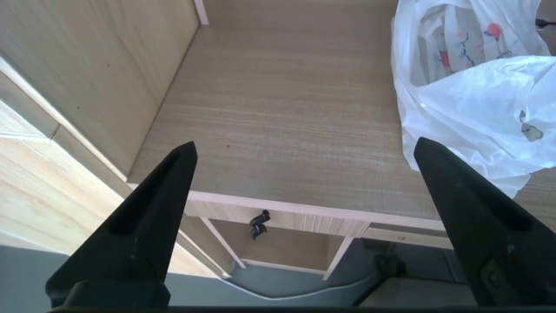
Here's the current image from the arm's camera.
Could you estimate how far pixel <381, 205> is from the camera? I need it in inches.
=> Maybe 12.3 inches.
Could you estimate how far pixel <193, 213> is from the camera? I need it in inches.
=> Maybe 17.7 inches.
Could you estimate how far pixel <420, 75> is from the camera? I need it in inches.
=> Maybe 15.1 inches.
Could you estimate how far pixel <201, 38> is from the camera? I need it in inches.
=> Maybe 18.7 inches.
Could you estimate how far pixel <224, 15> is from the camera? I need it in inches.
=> Maybe 20.0 inches.
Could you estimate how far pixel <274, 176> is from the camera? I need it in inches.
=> Maybe 13.3 inches.
